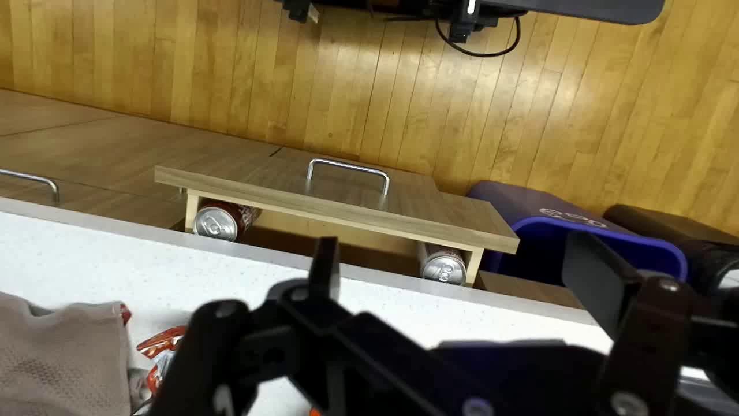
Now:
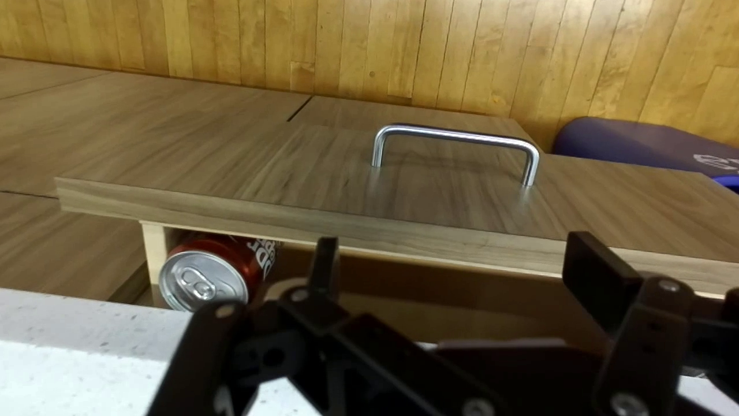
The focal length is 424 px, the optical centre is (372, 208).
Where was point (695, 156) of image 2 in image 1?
[542, 209]
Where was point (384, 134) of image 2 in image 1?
[314, 163]
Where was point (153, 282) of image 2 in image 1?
[187, 226]
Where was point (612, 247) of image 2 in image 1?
[407, 217]
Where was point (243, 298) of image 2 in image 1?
[234, 236]
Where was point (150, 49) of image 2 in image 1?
[158, 101]
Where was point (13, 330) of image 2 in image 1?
[125, 233]
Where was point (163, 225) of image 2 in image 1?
[199, 195]
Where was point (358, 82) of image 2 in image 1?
[319, 140]
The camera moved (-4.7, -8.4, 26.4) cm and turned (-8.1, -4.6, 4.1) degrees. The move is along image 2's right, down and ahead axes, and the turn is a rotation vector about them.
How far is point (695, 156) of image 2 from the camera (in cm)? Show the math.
In image 1: (542, 209)
Lens distortion: small
With the camera's turn undone = (542, 209) rotated by (8.1, 4.6, -4.1) degrees = (583, 134)
Shift in x = 583 - 695 = -112 px
Pixels from centre = 583 - 372 = 211 px
Depth = (focal length × move right - pixels from centre × move ahead) / shift = (424 × (-4.7) - 211 × 26.4) / (-112) = (-1992.8 - 5570.4) / (-112) = -7563.2 / (-112) = 67.5 cm
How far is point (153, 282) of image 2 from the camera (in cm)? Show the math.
In image 1: (187, 226)
Lens distortion: small
With the camera's turn undone = (187, 226) rotated by (8.1, 4.6, -4.1) degrees = (226, 178)
Shift in y = 178 - 282 = -104 px
Pixels from centre = 178 - 208 = -30 px
Depth = (focal length × move down - pixels from centre × move ahead) / shift = (424 × (-8.4) - (-30) × 26.4) / (-104) = (-3561.6 - (-792)) / (-104) = -2769.6 / (-104) = 26.6 cm
